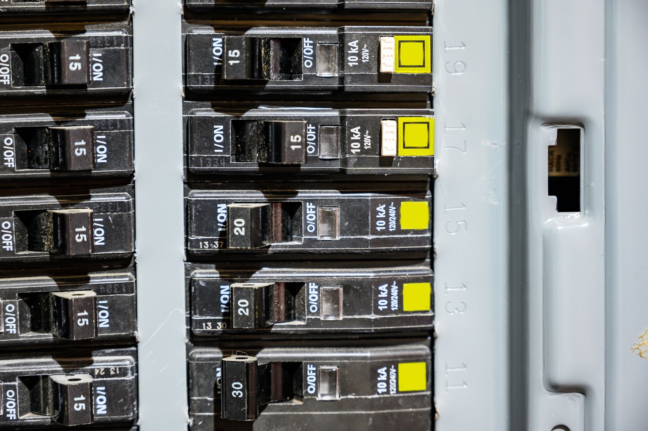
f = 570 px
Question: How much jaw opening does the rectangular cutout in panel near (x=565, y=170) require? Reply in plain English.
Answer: Around 8 millimeters across.

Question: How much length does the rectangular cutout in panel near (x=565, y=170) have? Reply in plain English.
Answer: Around 20 millimeters, longest side.

